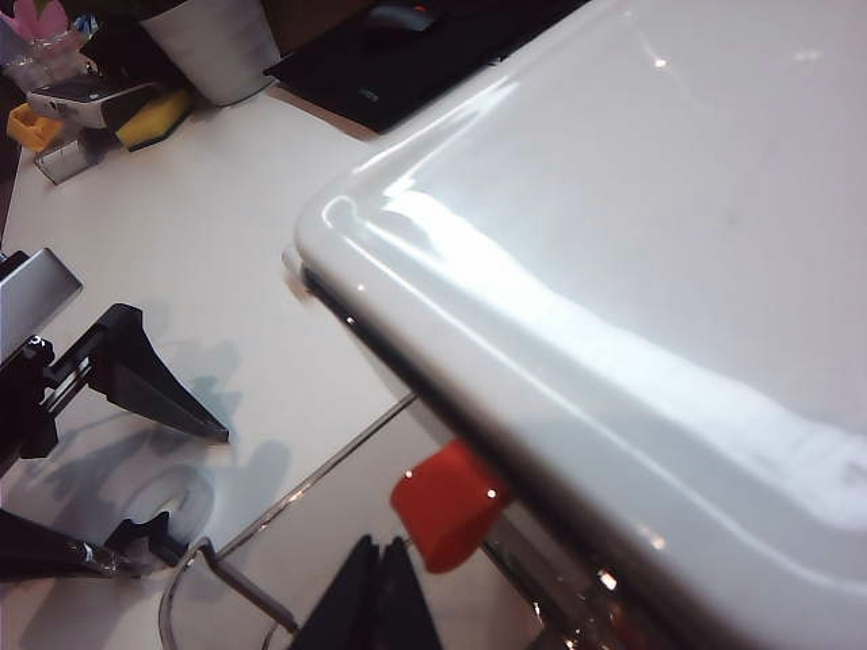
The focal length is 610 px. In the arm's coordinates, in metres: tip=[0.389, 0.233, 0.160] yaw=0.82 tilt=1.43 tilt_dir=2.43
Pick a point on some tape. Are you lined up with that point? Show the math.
Tape: pixel (175, 511)
Going straight down, the gripper lands: below the picture
Offset right in the picture ~ -0.175 m
Offset up in the picture ~ 0.123 m
Picture right, in the arm's axes = (cos(yaw), sin(yaw)) = (cos(0.82), sin(0.82)) = (0.682, 0.731)
Picture up, in the arm's axes = (-sin(yaw), cos(yaw)) = (-0.731, 0.682)
Move = offset right * picture right + offset up * picture up = -0.175 * (0.682, 0.731) + 0.123 * (-0.731, 0.682) = (-0.209, -0.044) m
New position = tip + move = (0.389, 0.233) + (-0.209, -0.044) = (0.180, 0.189) m
Distance to move = sqrt((-0.209)**2 + (-0.044)**2) = 0.214 m
Lined up (within 0.02 m)? 0.214 >= 0.02, so no
